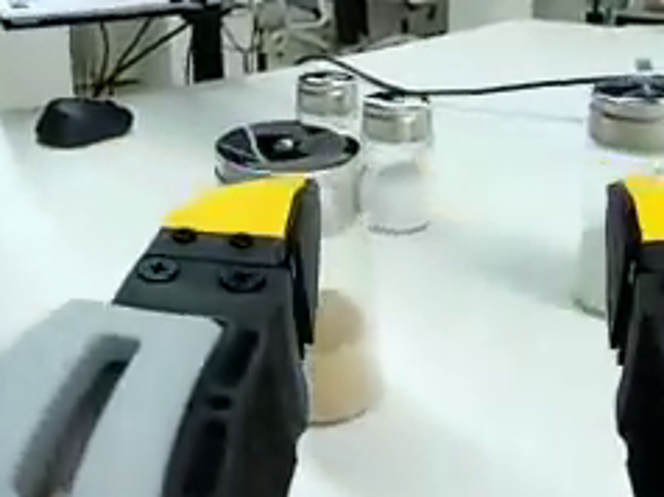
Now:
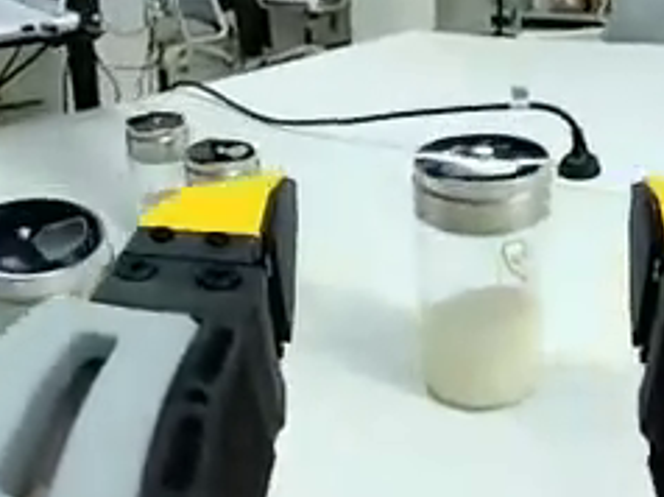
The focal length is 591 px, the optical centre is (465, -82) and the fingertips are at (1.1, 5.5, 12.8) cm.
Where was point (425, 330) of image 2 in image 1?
[582, 244]
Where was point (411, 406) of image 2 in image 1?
[562, 319]
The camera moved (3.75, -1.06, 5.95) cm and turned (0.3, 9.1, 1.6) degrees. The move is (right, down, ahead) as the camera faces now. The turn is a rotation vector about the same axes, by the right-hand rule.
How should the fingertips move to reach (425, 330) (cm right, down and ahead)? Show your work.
In image 1: (582, 244)
Lens distortion: too large to triangulate
Depth by eye ≈ 21.0 cm
Right of the camera ≈ -1.7 cm
Down from the camera ≈ 17.9 cm
Offset = (right, down, depth) − fingertips = (-1.7, 17.9, 21.0) − (1.1, 5.5, 12.8) = (-2.8, 12.4, 8.2) cm
Between the fingers? no
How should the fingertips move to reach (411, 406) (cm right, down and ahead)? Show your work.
In image 1: (562, 319)
Lens distortion: too large to triangulate
Depth by eye ≈ 19.2 cm
Right of the camera ≈ -2.4 cm
Down from the camera ≈ 21.4 cm
Offset = (right, down, depth) − fingertips = (-2.4, 21.4, 19.2) − (1.1, 5.5, 12.8) = (-3.5, 15.9, 6.4) cm
Between the fingers? no
